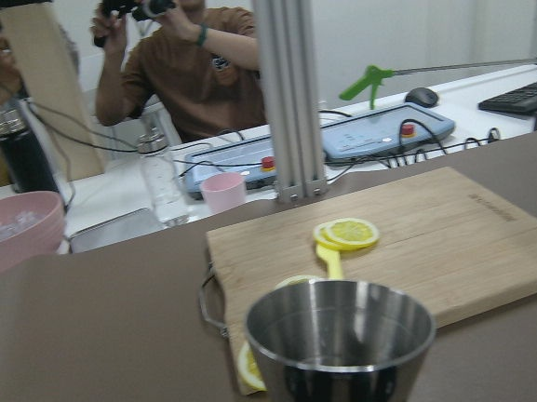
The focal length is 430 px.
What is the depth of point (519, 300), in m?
0.375
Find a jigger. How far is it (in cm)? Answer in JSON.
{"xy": [340, 346], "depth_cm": 20.2}
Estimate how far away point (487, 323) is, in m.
0.358
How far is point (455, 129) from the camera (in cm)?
100.3
